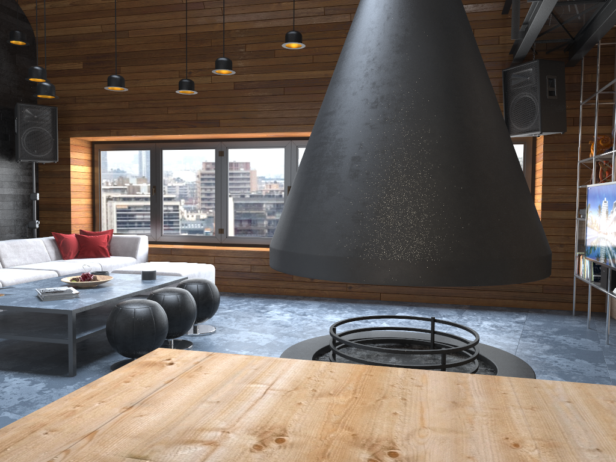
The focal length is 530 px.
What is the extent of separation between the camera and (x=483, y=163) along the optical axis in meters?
1.93

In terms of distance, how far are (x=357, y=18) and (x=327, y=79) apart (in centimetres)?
407

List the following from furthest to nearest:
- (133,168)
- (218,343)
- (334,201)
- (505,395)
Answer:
(133,168) → (218,343) → (334,201) → (505,395)

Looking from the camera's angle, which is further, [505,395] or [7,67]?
[7,67]

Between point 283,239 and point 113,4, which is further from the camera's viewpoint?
point 113,4

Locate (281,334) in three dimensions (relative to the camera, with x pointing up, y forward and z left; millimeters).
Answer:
(-892, 4537, 228)

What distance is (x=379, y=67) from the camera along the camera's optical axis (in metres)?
2.04

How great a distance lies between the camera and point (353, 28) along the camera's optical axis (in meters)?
2.23

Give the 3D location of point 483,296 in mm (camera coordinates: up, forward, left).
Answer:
(-741, 5899, -1939)

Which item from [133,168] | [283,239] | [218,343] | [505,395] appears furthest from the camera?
[133,168]

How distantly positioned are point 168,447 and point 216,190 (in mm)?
6369

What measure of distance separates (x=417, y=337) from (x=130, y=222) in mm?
5588

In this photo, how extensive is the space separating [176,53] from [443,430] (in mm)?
6520

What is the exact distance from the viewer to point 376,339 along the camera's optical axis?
2.71 metres

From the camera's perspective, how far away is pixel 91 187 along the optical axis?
24.7 ft

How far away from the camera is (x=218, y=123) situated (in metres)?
6.55

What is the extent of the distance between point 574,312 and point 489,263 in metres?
4.23

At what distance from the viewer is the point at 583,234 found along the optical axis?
5.63m

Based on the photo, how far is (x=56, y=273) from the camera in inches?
206

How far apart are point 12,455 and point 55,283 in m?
4.00

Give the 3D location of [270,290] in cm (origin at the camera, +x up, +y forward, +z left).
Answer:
(-74, 650, 46)

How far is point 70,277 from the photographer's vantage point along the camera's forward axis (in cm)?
442
